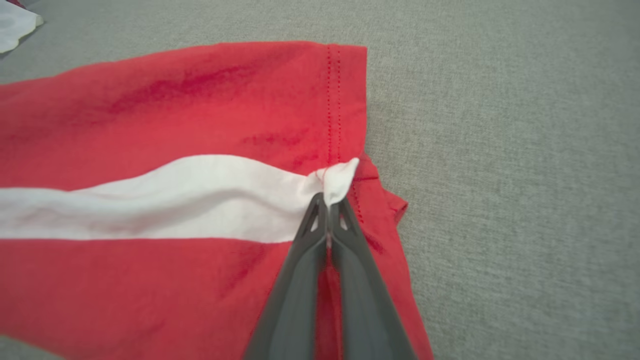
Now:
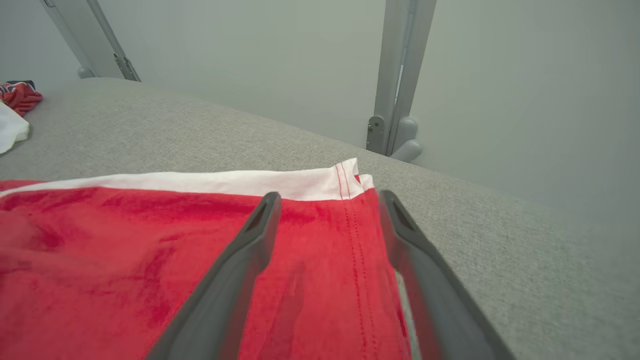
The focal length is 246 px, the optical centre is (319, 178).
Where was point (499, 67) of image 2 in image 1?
out of view
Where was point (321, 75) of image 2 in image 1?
out of view
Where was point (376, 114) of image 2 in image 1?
out of view
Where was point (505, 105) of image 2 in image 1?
out of view
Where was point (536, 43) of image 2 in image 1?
out of view
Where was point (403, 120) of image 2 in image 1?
out of view
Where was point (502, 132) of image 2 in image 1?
out of view
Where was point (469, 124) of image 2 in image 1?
out of view
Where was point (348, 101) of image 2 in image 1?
out of view
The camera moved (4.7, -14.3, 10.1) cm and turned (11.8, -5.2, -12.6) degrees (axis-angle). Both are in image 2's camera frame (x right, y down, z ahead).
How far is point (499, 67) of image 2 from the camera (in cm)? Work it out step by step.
In image 1: out of view, so can't triangulate
Depth by eye ≈ 33.5 cm
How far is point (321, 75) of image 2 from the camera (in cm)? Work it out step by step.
In image 1: out of view, so can't triangulate
Depth by eye ≈ 48.1 cm
